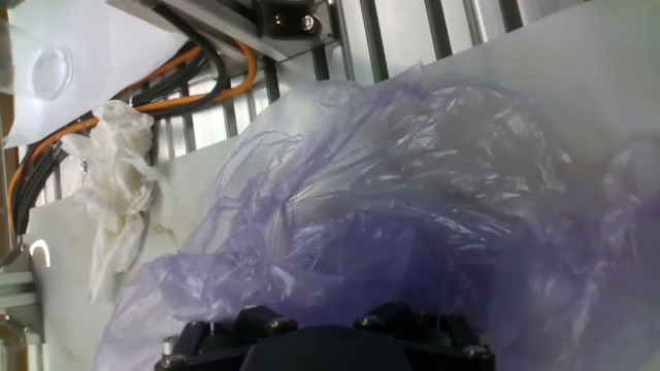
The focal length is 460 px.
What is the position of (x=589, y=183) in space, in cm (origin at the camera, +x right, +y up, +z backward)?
(12.1, -0.1, -22.1)

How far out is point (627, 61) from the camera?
0.23 metres

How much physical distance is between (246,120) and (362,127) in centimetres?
11.5

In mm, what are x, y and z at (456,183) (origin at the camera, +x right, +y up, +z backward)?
(61, -1, -231)

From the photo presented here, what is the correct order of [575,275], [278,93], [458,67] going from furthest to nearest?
[278,93], [458,67], [575,275]

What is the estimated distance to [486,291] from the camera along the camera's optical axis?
21.7 centimetres

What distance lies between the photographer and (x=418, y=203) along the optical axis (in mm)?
232

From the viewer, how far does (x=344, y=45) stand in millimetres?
303

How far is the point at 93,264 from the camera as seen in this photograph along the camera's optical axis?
0.37 metres

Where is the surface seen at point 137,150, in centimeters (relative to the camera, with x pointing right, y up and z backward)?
(-15.0, 2.3, -35.8)

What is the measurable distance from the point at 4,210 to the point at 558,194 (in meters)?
0.51

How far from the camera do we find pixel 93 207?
13.85 inches

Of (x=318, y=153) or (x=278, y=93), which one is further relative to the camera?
(x=278, y=93)

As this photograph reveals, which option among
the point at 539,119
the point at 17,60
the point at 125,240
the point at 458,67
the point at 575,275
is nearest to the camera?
the point at 575,275

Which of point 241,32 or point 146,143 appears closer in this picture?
point 241,32

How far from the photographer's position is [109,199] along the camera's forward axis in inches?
13.96

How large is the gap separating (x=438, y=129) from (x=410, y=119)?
16 mm

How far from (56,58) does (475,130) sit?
38.6cm

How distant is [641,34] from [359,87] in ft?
0.46

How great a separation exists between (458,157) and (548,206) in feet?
0.15

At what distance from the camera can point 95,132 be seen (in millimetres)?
374

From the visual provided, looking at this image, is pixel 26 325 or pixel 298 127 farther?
pixel 26 325

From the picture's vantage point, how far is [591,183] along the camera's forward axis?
22.2 centimetres
